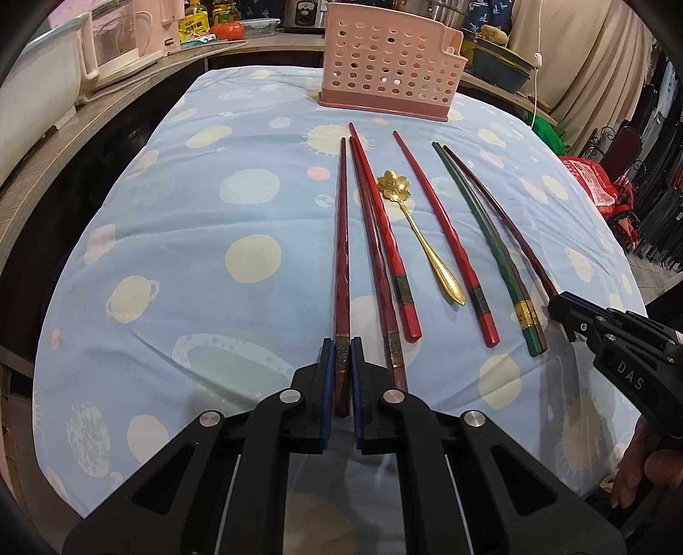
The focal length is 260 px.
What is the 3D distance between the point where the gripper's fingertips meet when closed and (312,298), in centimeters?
3.1

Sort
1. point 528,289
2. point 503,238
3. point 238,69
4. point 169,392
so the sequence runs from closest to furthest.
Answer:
point 169,392
point 528,289
point 503,238
point 238,69

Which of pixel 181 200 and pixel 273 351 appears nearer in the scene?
pixel 273 351

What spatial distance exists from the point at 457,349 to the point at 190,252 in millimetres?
175

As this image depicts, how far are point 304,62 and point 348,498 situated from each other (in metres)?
0.839

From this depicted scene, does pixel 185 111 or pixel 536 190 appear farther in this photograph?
pixel 185 111

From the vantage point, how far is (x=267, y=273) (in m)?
0.149

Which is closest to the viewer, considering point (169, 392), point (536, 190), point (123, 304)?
point (169, 392)

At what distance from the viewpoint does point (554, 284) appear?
0.172m

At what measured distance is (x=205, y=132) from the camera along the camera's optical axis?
234mm

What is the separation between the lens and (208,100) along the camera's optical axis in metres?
0.291

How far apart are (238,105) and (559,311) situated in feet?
1.366

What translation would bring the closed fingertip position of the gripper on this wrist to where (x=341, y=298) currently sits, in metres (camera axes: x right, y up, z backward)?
(0.000, 0.023, -0.013)

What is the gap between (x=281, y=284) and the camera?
14.7cm

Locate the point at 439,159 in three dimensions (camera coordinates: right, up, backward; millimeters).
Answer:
(102, 123, -243)

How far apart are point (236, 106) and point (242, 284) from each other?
0.279 m

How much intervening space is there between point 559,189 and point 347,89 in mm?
334

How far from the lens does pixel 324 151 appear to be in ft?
0.732

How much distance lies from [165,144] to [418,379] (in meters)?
0.329

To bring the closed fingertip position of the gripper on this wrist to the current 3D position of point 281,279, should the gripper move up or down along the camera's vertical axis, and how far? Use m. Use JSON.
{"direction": "up", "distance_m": 0.033}

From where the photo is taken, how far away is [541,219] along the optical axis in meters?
0.218

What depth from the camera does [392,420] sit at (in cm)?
6.6

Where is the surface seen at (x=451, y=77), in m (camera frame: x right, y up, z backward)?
(0.146, 0.266, -0.252)

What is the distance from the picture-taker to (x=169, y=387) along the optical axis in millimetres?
106

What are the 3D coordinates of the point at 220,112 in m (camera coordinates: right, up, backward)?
(-0.158, 0.215, -0.266)

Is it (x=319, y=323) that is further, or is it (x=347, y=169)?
(x=347, y=169)

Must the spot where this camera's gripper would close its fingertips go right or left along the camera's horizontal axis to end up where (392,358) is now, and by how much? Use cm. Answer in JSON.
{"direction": "right", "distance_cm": 2.6}
